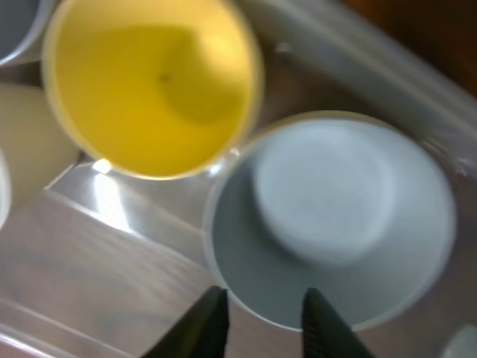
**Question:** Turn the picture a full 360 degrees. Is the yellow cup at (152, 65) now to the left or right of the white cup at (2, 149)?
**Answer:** right

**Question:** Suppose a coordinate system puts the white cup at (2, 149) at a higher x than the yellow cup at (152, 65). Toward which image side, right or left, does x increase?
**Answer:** left

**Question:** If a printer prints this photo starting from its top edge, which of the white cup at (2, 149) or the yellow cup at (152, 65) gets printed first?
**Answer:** the yellow cup

